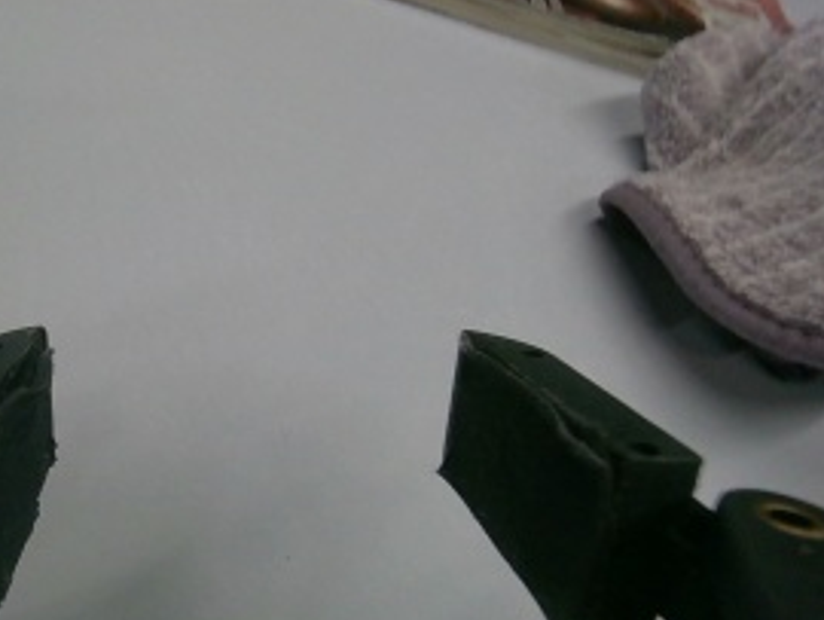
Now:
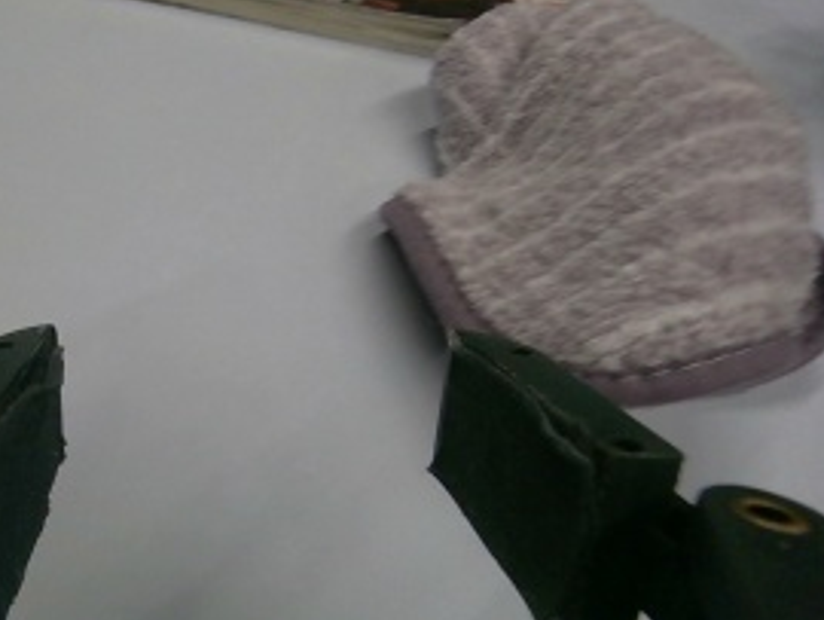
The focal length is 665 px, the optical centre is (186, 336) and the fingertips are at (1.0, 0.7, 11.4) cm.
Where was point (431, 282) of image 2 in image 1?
[673, 259]
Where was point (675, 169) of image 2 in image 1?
out of view
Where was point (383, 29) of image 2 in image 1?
[585, 39]
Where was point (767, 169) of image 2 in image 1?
out of view
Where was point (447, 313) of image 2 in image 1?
[690, 285]
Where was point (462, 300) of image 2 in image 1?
[709, 275]
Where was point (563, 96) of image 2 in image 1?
[804, 107]
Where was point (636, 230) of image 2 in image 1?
out of view
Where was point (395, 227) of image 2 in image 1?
[623, 210]
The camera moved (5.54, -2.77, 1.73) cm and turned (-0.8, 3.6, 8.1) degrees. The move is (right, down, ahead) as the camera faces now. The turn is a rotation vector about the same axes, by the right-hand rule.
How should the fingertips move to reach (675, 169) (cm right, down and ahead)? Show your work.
Match in image 1: out of view, so can't triangulate
Estimated depth: about 17.3 cm
Right of the camera: about 12.9 cm
Down from the camera: about -4.4 cm
From the fingertips = (right, down, depth) - fingertips = (12.9, -4.4, 17.3) - (1.0, 0.7, 11.4) = (11.9, -5.1, 5.9) cm
Between the fingers? no
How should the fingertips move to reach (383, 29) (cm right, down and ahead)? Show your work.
Match in image 1: (585, 39)
Lens distortion: small
With the camera's turn undone = (585, 39) rotated by (0.8, -3.6, -8.1) degrees = (488, -11)
Shift in x = 488 - 383 = 105 px
Pixels from centre = 488 - 186 = 302 px
Depth = (focal length * move right - pixels from centre * move ahead) / shift = (665 * 5.54 - 302 * 1.73) / 105 = (3684.1 - 522.46) / 105 = 3161.64 / 105 = 30.1 cm
Right of the camera: about 9.0 cm
Down from the camera: about -14.1 cm
From the fingertips = (right, down, depth) - fingertips = (9.0, -14.1, 30.1) - (1.0, 0.7, 11.4) = (8.0, -14.8, 18.7) cm
Between the fingers? no
